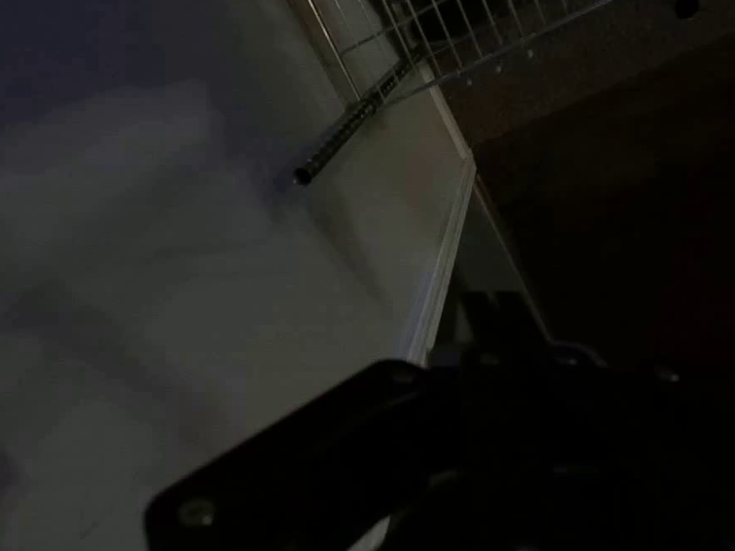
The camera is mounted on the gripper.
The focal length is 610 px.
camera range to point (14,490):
36 cm
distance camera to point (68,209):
46 cm
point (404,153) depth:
119 cm
